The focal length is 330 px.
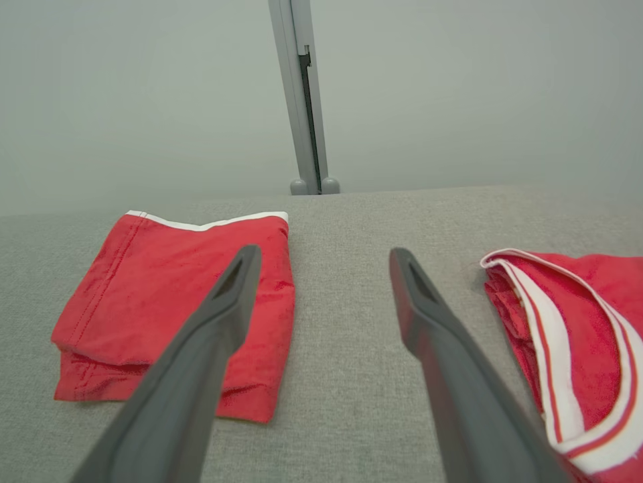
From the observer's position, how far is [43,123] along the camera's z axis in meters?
0.729

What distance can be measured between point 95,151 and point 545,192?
89.2 cm

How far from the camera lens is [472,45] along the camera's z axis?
532 mm

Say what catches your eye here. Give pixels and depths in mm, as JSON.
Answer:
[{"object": "jersey", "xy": [638, 322], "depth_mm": 203}, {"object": "garment", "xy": [169, 289], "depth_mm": 257}]

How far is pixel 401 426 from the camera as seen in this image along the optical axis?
19.1 centimetres

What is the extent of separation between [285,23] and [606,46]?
0.536 m

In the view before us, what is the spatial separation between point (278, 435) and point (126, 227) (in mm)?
223

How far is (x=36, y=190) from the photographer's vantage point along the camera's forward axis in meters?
0.851

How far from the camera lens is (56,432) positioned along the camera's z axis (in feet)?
0.698

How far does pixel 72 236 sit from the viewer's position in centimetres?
42.5

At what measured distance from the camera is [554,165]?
62.9 centimetres

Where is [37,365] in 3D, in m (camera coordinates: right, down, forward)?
(-0.226, 0.098, 0.257)

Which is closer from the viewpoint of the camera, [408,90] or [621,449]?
[621,449]

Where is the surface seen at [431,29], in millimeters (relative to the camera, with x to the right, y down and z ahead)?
(182, -352, 527)

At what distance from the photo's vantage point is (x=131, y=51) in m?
0.612

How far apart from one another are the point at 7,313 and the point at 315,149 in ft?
1.820

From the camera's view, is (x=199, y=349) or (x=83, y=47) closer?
(x=199, y=349)

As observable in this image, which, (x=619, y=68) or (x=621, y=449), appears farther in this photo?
(x=619, y=68)
